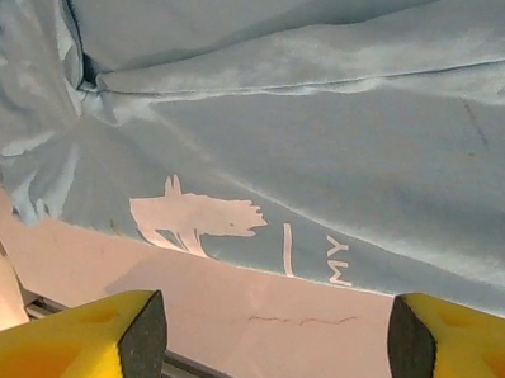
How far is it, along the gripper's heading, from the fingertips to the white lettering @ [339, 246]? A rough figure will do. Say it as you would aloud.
twelve centimetres
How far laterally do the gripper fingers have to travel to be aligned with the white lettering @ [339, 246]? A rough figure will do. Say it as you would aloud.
three centimetres right
